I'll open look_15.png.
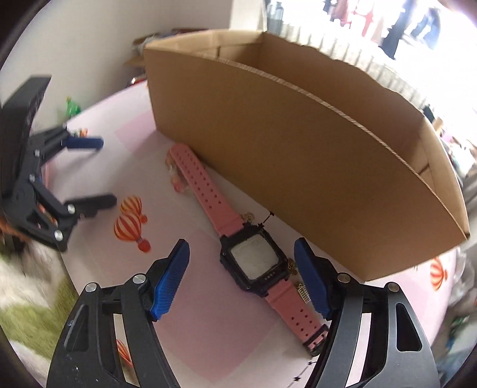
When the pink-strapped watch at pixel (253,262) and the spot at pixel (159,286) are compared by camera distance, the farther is the pink-strapped watch at pixel (253,262).
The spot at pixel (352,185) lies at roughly 10 cm from the camera.
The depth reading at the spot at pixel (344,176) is 10 cm.
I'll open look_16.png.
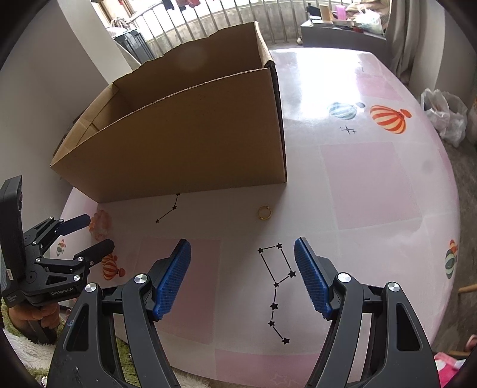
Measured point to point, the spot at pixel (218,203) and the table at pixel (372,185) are 18 cm apart.
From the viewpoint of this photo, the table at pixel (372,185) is 17 cm away.
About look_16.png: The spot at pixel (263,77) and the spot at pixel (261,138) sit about 6 cm from each other.
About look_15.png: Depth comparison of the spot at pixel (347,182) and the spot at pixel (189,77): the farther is the spot at pixel (189,77).
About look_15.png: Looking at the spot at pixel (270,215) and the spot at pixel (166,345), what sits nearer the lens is the spot at pixel (166,345).
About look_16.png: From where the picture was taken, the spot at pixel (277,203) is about 20 cm away.
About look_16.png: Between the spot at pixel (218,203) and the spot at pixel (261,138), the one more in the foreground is the spot at pixel (261,138).
